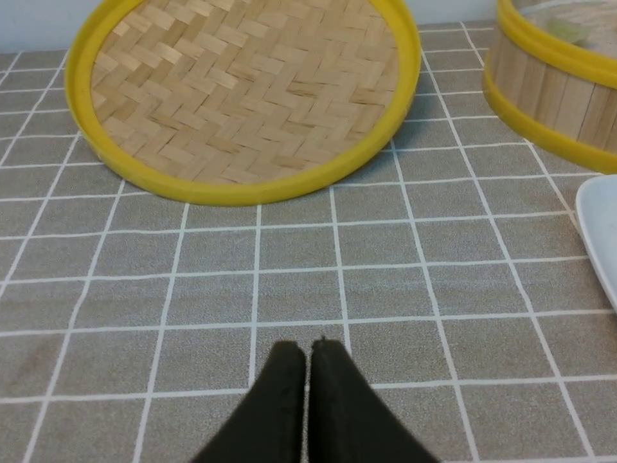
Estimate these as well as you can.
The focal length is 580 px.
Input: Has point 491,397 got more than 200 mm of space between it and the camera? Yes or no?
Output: Yes.
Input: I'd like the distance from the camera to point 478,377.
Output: 27.2 cm.
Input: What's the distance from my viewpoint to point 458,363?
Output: 27.7 cm.
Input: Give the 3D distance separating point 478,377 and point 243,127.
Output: 22.8 cm.
